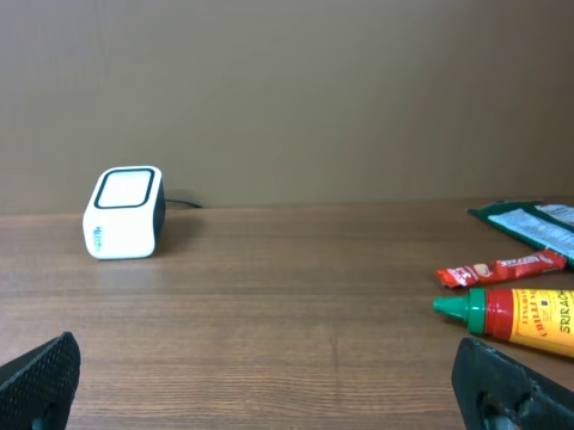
> Is it more than 6.9 inches from the camera to the sauce bottle at 557,318? Write 1 for yes and 0 for no.
1
> Say whether pixel 48,137 sits closer to the lens than the scanner at 124,210 does. Write 1 for yes and 0 for no.
0
> Kindly provide the distance between the sauce bottle at 557,318 and pixel 48,137. Measure in inches. A rough figure will do. Leave out the unit.
26
> How far away does pixel 535,321 sit from the point where this was shot? Measure in inches. A rough figure will do. Leave out the unit.
13
> Need depth of pixel 554,184 from the camera. Measure in inches. A rough figure will do. Leave out the unit.
26
> How far apart are the scanner at 124,210 and pixel 300,362 in real space, point to point? Measure in inches. A rough figure will do. Leave out the unit.
11
